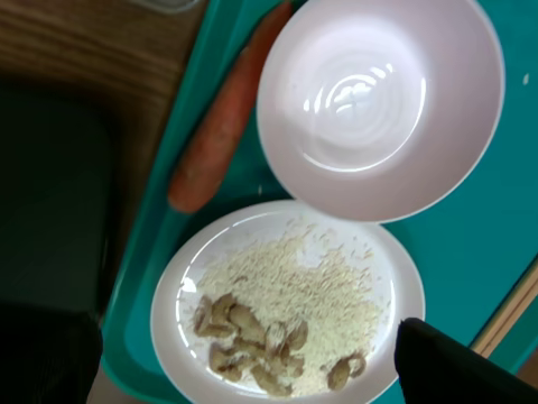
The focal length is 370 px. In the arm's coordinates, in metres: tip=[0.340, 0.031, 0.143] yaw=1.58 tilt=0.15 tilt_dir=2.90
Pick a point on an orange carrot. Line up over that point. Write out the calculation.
Orange carrot: at (200, 173)
Spot straight below the gripper: (240, 186)
Gap right in the picture ≈ -0.023 m
Gap up in the picture ≈ 0.014 m
Picture right, in the arm's axes = (cos(yaw), sin(yaw)) = (cos(1.58), sin(1.58)) = (-0.009, 1.000)
Picture up, in the arm's axes = (-sin(yaw), cos(yaw)) = (-1.000, -0.009)
Move = gap right · picture right + gap up · picture up = -0.023 · (-0.009, 1.000) + 0.014 · (-1.000, -0.009) = (-0.014, -0.023) m
New position = tip + move = (0.340, 0.031) + (-0.014, -0.023) = (0.326, 0.008) m
Length of the move = √((-0.014)² + (-0.023)²) = 0.027 m
Lined up already (within 0.02 m)? 0.027 ≥ 0.02, so no
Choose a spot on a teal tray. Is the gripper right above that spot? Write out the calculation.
Teal tray: at (474, 240)
Spot straight below the gripper: (240, 186)
Gap right in the picture ≈ 0.163 m
Gap up in the picture ≈ -0.040 m
Picture right, in the arm's axes = (cos(yaw), sin(yaw)) = (cos(1.58), sin(1.58)) = (-0.009, 1.000)
Picture up, in the arm's axes = (-sin(yaw), cos(yaw)) = (-1.000, -0.009)
Move = gap right · picture right + gap up · picture up = 0.163 · (-0.009, 1.000) + (-0.040) · (-1.000, -0.009) = (0.039, 0.163) m
New position = tip + move = (0.340, 0.031) + (0.039, 0.163) = (0.379, 0.194) m
Length of the move = √(0.039² + 0.163²) = 0.168 m
Lined up (within 0.02 m)? 0.168 ≥ 0.02, so no
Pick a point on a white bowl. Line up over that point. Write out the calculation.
White bowl: at (381, 89)
Spot straight below the gripper: (240, 186)
Gap right in the picture ≈ 0.084 m
Gap up in the picture ≈ 0.060 m
Picture right, in the arm's axes = (cos(yaw), sin(yaw)) = (cos(1.58), sin(1.58)) = (-0.009, 1.000)
Picture up, in the arm's axes = (-sin(yaw), cos(yaw)) = (-1.000, -0.009)
Move = gap right · picture right + gap up · picture up = 0.084 · (-0.009, 1.000) + 0.060 · (-1.000, -0.009) = (-0.061, 0.083) m
New position = tip + move = (0.340, 0.031) + (-0.061, 0.083) = (0.279, 0.114) m
Length of the move = √((-0.061)² + 0.083²) = 0.103 m
Lined up already (within 0.02 m)? 0.103 ≥ 0.02, so no
